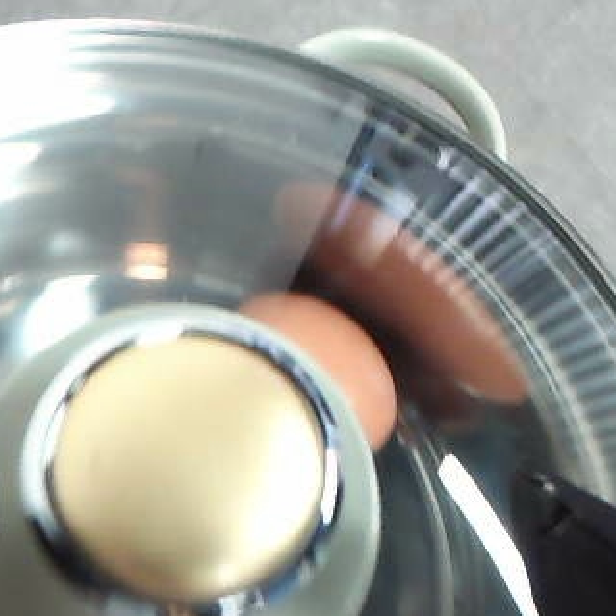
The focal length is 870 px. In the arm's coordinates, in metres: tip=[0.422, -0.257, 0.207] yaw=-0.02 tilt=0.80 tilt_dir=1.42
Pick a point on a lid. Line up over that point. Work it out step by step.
Lid: pixel (249, 335)
Spot straight below the gripper: (252, 495)
Gap right in the picture ≈ -0.001 m
Gap up in the picture ≈ 0.023 m
Picture right, in the arm's axes = (cos(yaw), sin(yaw)) = (cos(-0.02), sin(-0.02)) = (1.000, -0.020)
Picture up, in the arm's axes = (-sin(yaw), cos(yaw)) = (0.020, 1.000)
Move = gap right · picture right + gap up · picture up = -0.001 · (1.000, -0.020) + 0.023 · (0.020, 1.000) = (-0.001, 0.023) m
Target = tip + move = (0.422, -0.257) + (-0.001, 0.023) = (0.421, -0.234) m
Distance to move = √((-0.001)² + 0.023²) = 0.023 m
Already lined up (within 0.02 m)? 0.023 ≥ 0.02, so no
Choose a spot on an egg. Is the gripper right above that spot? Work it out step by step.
Egg: pixel (322, 328)
Spot straight below the gripper: (252, 495)
Gap right in the picture ≈ 0.033 m
Gap up in the picture ≈ 0.071 m
Picture right, in the arm's axes = (cos(yaw), sin(yaw)) = (cos(-0.02), sin(-0.02)) = (1.000, -0.020)
Picture up, in the arm's axes = (-sin(yaw), cos(yaw)) = (0.020, 1.000)
Move = gap right · picture right + gap up · picture up = 0.033 · (1.000, -0.020) + 0.071 · (0.020, 1.000) = (0.034, 0.070) m
Target = tip + move = (0.422, -0.257) + (0.034, 0.070) = (0.456, -0.187) m
Distance to move = √(0.034² + 0.070²) = 0.078 m
Lined up (within 0.02 m)? 0.078 ≥ 0.02, so no
